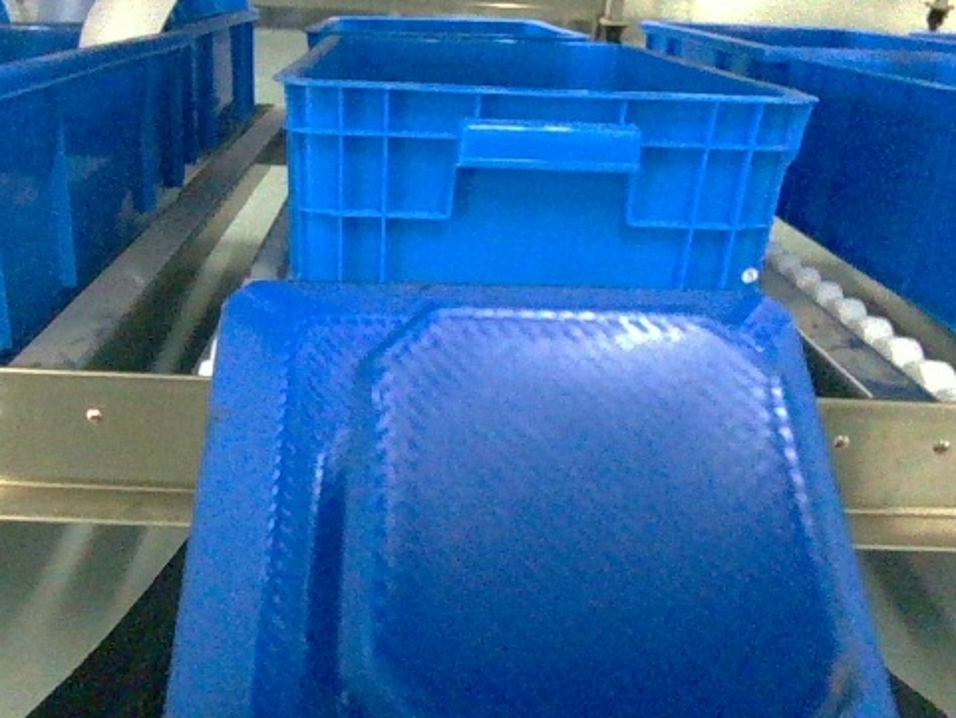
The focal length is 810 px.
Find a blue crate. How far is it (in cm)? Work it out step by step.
Position in the image: (454, 160)
Opposite edges: (289, 156), (786, 165)
Size in pixels = √((786 − 289)² + (165 − 156)²) = 497 px
Physical size ≈ 29.7 cm
Distance = focal length × physical size ÷ size in pixels = 810 × 29.7 ÷ 497 = 48.4 cm
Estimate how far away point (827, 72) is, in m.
0.735
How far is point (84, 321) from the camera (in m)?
0.490
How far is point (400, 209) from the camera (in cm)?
48.6
